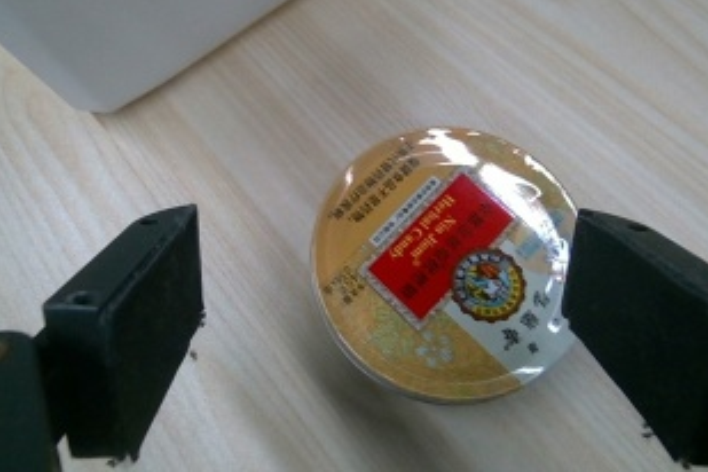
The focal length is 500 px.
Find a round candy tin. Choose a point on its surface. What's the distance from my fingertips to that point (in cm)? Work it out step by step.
Where the fingertips would meet: pixel (373, 225), depth ≈ 11.2 cm
Round candy tin: pixel (443, 227), depth ≈ 12.7 cm
Forward = object depth - fingertip depth = 12.7 - 11.2 = 1.5 cm
Right of the fingertips ≈ 1.9 cm
Down from the fingertips ≈ 0.1 cm
Straight-line distance = √(forward² + right² + down²) = √(1.5² + 1.9² + 0.1²) = 2.4 cm
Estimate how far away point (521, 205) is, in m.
0.129
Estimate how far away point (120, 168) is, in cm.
16.2
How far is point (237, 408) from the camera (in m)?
0.136
